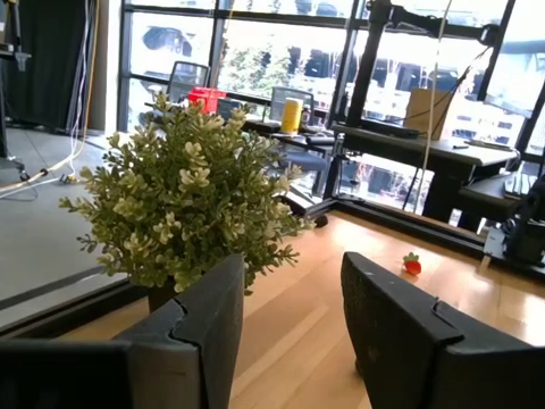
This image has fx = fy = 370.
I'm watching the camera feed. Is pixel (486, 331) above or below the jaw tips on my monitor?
below
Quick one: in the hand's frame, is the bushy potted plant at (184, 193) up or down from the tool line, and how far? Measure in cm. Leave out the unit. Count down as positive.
2.4
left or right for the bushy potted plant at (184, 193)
left
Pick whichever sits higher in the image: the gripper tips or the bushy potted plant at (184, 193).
the bushy potted plant at (184, 193)
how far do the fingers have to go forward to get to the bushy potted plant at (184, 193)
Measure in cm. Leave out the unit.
15.2
